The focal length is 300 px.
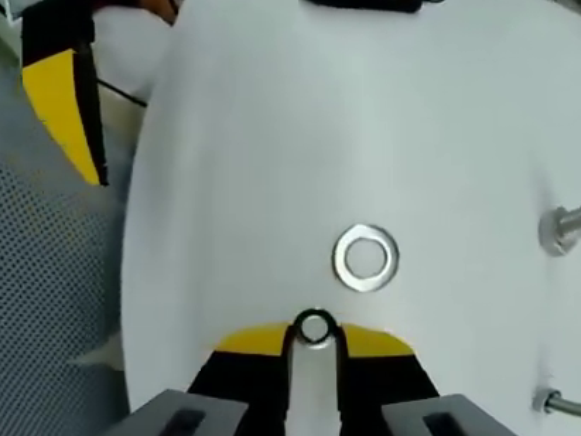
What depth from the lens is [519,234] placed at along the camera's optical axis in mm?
150

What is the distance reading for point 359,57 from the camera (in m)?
0.192

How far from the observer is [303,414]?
0.450ft

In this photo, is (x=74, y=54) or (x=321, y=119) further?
(x=321, y=119)

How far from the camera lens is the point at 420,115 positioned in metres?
0.176

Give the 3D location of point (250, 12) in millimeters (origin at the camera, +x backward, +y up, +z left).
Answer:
(-215, 178, 37)

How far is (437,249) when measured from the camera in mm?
154

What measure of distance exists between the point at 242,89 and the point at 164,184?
0.272 ft

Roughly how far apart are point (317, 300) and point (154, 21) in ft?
2.318

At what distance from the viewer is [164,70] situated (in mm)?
205

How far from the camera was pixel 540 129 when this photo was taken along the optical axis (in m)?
0.167

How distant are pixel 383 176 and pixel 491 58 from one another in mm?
161

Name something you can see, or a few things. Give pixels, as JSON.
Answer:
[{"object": "small washer", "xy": [315, 327]}]

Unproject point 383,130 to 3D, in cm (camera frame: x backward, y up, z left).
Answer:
(-17.5, 5.4, -5.8)

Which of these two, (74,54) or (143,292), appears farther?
(143,292)

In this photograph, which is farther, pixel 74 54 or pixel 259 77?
pixel 259 77

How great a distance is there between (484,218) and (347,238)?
88mm

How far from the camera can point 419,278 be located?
151mm
